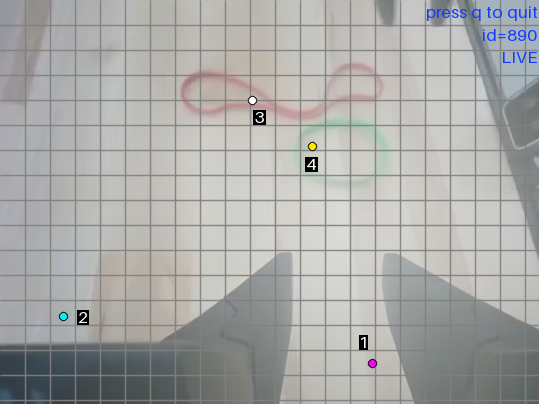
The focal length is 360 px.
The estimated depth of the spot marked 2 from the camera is 17.0 centimetres.
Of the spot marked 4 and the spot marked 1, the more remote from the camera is the spot marked 4.
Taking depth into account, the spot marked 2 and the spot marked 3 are 15.6 centimetres apart.
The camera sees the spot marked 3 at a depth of 23.6 centimetres.
